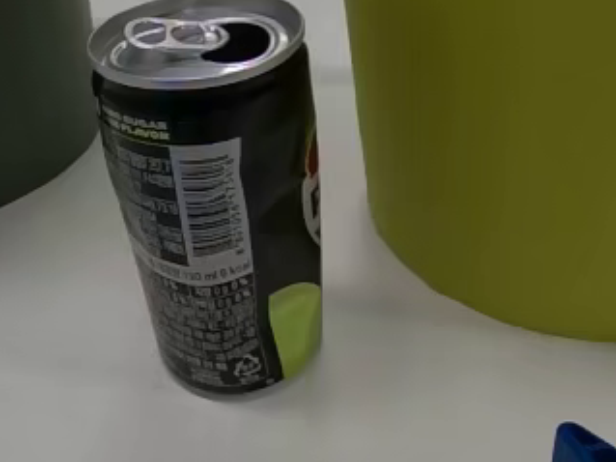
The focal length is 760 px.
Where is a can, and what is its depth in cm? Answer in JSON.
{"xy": [207, 138], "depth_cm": 16.8}
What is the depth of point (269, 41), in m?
0.176
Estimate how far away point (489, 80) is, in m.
0.187
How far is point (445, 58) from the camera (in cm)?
19.3
